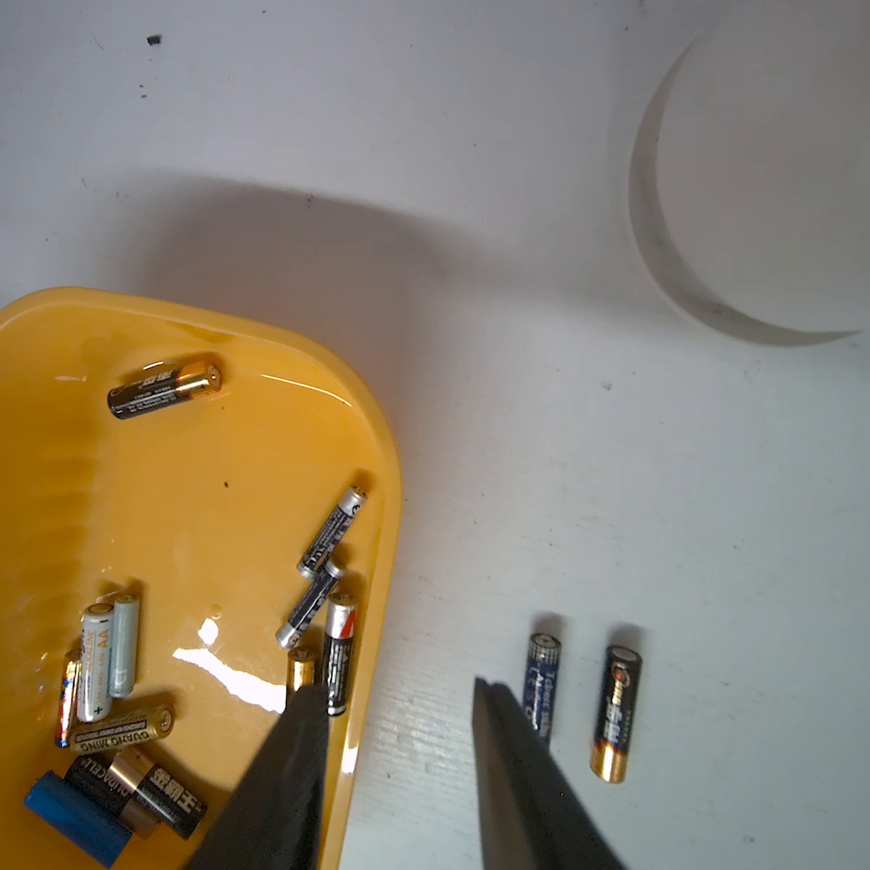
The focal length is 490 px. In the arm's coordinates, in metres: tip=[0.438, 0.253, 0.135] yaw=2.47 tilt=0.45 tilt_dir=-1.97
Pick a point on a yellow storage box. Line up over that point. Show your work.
Yellow storage box: pixel (166, 512)
Spot straight below the gripper: (431, 547)
Gap right in the image ≈ -0.125 m
Gap up in the image ≈ 0.011 m
Image right, in the arm's axes = (cos(yaw), sin(yaw)) = (cos(2.47), sin(2.47)) = (-0.783, 0.622)
Image up, in the arm's axes = (-sin(yaw), cos(yaw)) = (-0.622, -0.783)
Move = gap right × image right + gap up × image up = -0.125 × (-0.783, 0.622) + 0.011 × (-0.622, -0.783) = (0.091, -0.086) m
New position = tip + move = (0.438, 0.253) + (0.091, -0.086) = (0.529, 0.167) m
Length of the move = √(0.091² + (-0.086)²) = 0.125 m
Lined up before the move (within 0.02 m)? 0.125 ≥ 0.02, so no
